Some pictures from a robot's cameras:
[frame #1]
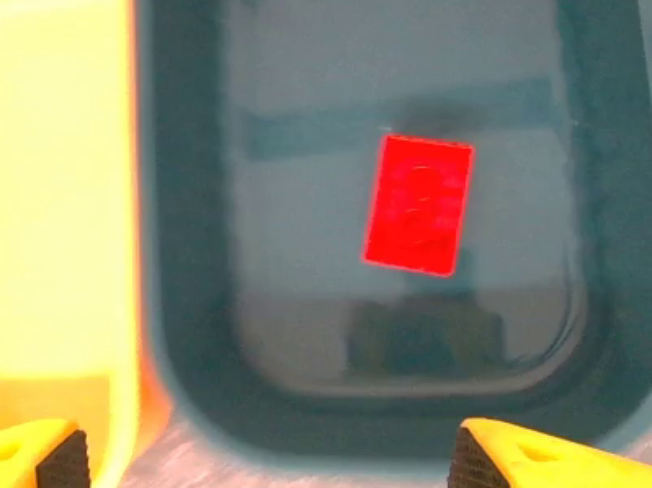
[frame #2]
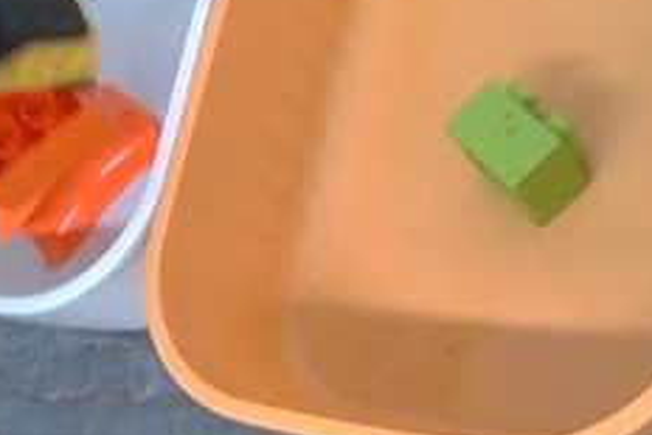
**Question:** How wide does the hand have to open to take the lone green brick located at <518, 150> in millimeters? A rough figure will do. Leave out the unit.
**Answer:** 26

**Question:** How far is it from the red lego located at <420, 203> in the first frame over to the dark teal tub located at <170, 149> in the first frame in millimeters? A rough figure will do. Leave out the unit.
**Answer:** 93

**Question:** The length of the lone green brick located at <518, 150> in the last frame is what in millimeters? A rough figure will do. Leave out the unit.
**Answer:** 42

